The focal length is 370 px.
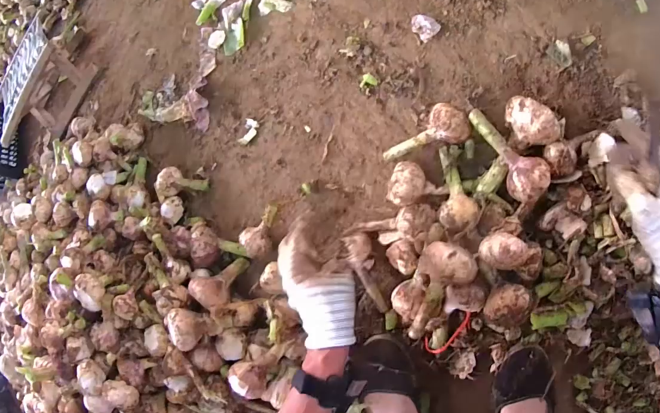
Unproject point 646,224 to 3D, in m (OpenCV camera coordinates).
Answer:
(0.271, 0.019, 0.229)

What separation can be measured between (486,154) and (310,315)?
0.970 ft

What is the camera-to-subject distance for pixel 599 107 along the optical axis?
0.377 metres

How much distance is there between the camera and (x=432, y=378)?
45.9cm

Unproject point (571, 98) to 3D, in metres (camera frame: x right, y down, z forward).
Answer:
(0.316, -0.142, 0.394)

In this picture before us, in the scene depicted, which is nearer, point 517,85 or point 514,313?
point 514,313

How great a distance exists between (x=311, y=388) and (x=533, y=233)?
31.9 cm

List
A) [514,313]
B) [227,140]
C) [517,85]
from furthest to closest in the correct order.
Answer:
[227,140]
[517,85]
[514,313]

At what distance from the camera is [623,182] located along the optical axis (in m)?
0.249

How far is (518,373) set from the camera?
1.305ft

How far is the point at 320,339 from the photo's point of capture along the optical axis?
1.120 ft

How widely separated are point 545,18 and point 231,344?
64.0 cm

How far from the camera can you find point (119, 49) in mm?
676

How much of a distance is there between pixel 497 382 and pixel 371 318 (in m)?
0.195

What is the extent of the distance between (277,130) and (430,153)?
232 millimetres

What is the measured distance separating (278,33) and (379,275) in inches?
15.89

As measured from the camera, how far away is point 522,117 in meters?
0.367

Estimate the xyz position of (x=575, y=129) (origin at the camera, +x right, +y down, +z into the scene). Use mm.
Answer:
(321, -101, 398)

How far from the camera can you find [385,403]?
0.440m

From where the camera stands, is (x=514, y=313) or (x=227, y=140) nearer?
(x=514, y=313)

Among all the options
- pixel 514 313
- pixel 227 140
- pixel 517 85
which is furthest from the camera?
pixel 227 140

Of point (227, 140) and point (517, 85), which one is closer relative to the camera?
point (517, 85)

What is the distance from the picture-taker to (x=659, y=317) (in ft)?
0.772
